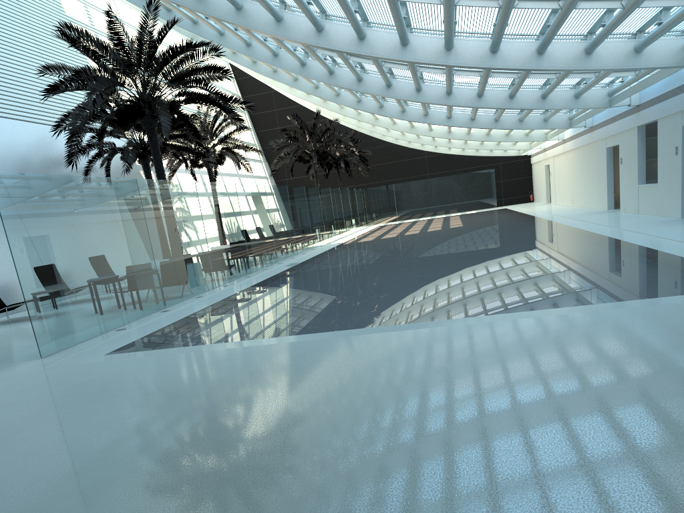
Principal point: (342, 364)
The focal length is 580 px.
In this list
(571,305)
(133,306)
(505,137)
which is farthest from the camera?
(505,137)

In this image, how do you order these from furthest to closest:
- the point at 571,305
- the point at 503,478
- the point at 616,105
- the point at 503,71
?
the point at 616,105 → the point at 503,71 → the point at 571,305 → the point at 503,478

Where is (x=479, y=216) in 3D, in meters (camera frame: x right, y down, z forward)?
(7.77, -8.35, 32.82)

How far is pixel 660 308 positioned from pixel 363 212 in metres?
36.2

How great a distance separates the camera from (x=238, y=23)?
13.1 metres

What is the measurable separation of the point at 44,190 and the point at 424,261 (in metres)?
8.56

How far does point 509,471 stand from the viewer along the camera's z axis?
316 centimetres

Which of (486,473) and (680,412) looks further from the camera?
(680,412)

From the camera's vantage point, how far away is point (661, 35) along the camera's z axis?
34.9 feet

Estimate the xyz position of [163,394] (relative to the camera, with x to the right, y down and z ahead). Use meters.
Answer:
(-1.75, 0.29, 5.70)

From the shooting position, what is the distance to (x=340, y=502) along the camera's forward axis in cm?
309

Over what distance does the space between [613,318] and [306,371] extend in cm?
322

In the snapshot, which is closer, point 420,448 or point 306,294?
point 420,448

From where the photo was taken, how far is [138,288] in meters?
11.3

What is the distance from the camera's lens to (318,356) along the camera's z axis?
20.7 ft

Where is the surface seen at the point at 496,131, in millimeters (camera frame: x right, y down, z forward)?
(7791, -11771, 29343)

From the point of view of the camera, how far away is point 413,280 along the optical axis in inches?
445

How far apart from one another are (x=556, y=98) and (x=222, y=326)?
46.3 ft

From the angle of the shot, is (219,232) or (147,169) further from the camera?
(147,169)

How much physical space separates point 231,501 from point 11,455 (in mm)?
2364

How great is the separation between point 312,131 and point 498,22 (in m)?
22.4

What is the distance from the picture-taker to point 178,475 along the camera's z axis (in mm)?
3747

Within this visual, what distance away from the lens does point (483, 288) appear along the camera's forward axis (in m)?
9.31
